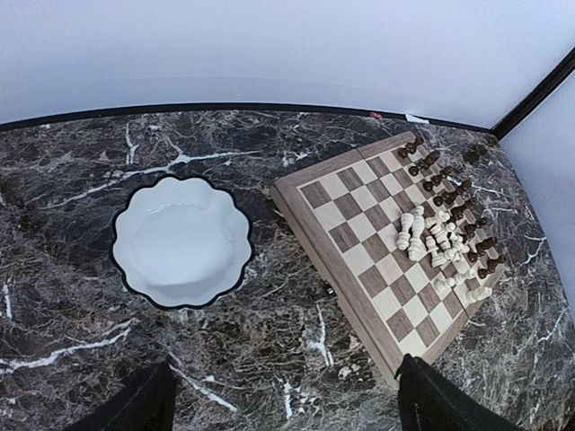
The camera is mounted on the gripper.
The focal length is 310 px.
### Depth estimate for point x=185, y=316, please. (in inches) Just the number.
11.5

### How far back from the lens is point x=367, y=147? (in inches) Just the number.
17.0

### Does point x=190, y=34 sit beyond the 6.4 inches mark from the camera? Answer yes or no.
yes

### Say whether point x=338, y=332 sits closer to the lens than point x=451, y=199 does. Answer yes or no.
yes

